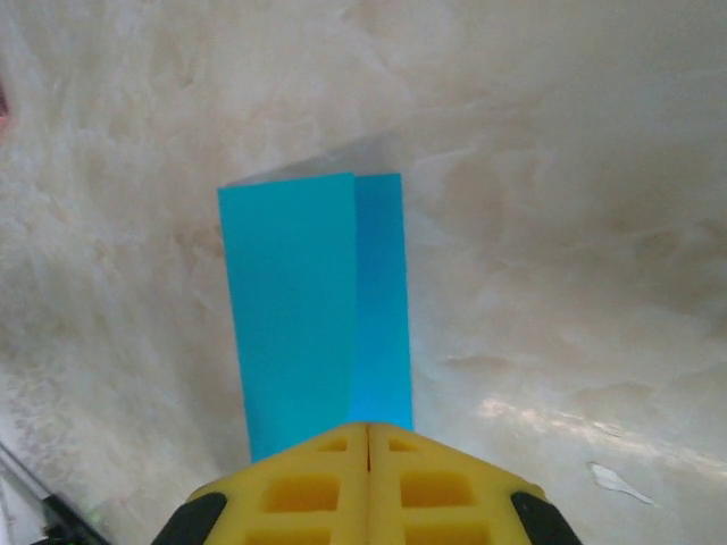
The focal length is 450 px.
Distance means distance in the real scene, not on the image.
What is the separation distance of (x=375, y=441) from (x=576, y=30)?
0.352 feet

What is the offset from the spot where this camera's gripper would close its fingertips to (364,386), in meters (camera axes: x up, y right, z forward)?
(-0.006, -0.001, 0.077)

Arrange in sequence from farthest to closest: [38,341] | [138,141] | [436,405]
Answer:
[38,341] → [138,141] → [436,405]

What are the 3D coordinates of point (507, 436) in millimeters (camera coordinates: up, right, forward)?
(-51, 46, 143)

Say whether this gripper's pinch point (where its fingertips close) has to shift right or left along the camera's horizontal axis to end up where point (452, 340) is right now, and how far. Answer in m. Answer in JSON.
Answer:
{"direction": "right", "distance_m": 0.029}

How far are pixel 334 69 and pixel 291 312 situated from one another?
9.5 centimetres

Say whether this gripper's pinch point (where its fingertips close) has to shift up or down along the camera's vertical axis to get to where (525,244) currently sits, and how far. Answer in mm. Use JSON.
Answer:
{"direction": "up", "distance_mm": 45}

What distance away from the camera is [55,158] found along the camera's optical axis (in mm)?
301

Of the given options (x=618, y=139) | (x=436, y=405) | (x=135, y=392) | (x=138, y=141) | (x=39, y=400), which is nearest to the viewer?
(x=618, y=139)

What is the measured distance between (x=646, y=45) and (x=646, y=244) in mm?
46

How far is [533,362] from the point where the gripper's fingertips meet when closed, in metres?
0.064

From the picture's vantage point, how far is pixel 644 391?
11.6 cm

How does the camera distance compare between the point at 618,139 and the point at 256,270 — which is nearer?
the point at 618,139

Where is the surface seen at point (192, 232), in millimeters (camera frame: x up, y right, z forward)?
(23, -85, 222)

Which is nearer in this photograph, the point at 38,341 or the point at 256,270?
the point at 256,270

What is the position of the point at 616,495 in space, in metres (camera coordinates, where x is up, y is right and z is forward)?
(-0.062, 0.072, 0.126)

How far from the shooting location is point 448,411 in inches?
6.06

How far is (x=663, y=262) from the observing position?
0.354 ft

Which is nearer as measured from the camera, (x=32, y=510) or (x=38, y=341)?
(x=38, y=341)

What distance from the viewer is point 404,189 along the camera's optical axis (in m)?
0.146

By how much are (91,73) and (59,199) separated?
104 millimetres

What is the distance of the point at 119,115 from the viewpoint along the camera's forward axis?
24.1cm

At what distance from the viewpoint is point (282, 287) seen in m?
0.187

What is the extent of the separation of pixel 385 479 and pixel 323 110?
13.0cm

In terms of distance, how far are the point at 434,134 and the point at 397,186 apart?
0.021 m

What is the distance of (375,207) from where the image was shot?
15.3 cm

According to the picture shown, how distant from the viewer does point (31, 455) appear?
49.1cm
